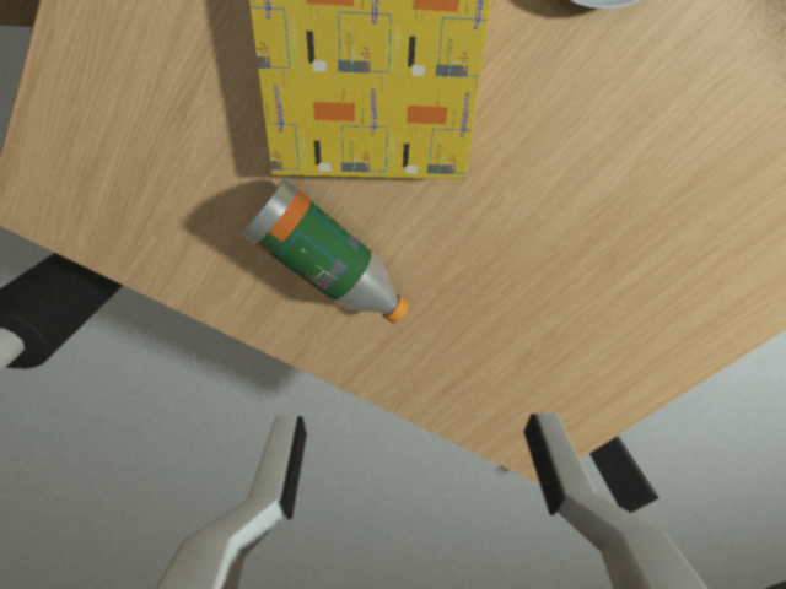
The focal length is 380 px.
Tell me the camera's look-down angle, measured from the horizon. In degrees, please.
approx. 57 deg

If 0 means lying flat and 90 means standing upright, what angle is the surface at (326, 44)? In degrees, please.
approx. 0 deg

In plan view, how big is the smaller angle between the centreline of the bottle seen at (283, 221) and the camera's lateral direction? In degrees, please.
approx. 45 deg

